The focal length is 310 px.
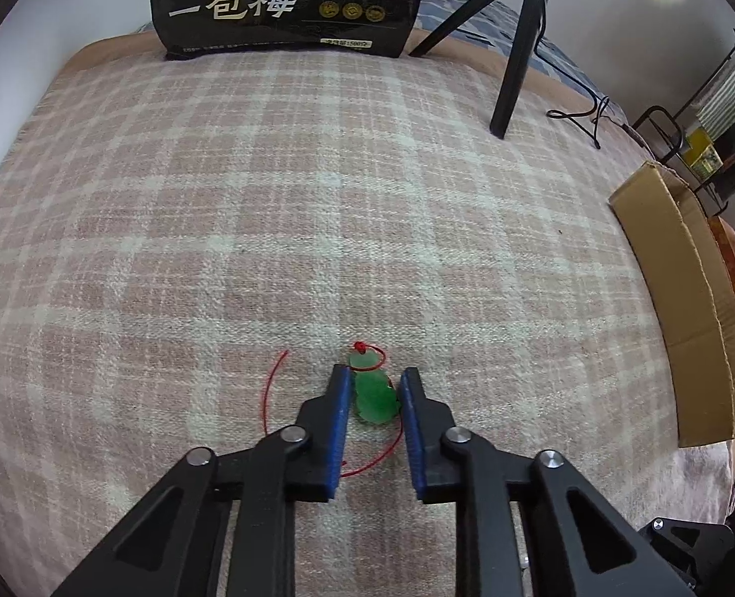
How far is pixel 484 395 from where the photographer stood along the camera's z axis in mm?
126

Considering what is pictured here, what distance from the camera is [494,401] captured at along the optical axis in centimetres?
12.6

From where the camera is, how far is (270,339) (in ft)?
0.38

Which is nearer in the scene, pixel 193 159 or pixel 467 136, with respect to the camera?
pixel 193 159

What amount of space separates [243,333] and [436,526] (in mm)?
114

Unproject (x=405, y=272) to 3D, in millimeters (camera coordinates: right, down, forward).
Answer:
(17, -12, 140)

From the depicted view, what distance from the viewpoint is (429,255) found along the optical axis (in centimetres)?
14.6

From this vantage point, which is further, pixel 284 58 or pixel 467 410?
pixel 284 58

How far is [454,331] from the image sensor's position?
135mm

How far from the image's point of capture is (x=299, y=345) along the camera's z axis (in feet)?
0.39

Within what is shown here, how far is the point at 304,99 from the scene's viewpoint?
0.569ft

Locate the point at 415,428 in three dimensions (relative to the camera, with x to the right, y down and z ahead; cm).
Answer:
(1.4, 3.7, 8.1)

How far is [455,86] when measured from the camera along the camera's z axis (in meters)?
0.22

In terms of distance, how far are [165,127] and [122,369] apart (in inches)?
5.87

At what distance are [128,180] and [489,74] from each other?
13.75 inches

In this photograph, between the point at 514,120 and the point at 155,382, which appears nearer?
the point at 155,382

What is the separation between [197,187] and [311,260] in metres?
0.07
